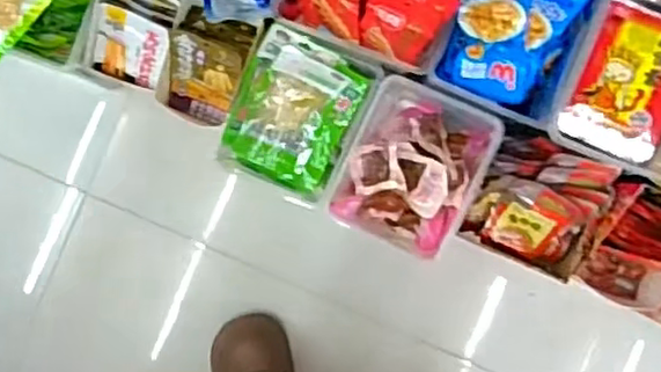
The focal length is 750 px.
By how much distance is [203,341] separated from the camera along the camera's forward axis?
45.26 inches

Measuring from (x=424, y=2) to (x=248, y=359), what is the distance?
544 mm

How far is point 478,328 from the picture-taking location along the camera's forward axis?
1.228 m

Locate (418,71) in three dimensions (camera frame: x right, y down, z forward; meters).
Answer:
(0.100, -0.131, 0.866)

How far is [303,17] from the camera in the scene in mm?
890

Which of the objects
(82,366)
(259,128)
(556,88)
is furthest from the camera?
(82,366)

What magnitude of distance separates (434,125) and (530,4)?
20.3cm

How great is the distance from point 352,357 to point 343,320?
5.9 cm

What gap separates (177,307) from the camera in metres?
1.162

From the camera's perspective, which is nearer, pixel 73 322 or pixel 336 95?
pixel 336 95

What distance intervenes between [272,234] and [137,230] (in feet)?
0.726

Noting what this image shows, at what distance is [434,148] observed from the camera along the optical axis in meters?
0.929

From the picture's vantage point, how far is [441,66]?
865mm

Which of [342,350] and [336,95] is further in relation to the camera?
[342,350]

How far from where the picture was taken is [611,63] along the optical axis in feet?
2.892

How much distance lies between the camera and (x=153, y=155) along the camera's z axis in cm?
115.6

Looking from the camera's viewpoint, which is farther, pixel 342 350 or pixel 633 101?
pixel 342 350

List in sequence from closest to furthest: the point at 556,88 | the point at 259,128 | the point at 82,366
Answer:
1. the point at 556,88
2. the point at 259,128
3. the point at 82,366

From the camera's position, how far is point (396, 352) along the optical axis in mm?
1211

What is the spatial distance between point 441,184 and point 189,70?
0.347 m

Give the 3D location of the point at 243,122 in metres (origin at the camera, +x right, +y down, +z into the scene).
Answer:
(-0.109, -0.080, 0.939)

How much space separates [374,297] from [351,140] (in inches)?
14.28

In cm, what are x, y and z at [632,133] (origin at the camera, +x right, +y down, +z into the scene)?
(34.0, -6.0, 88.1)
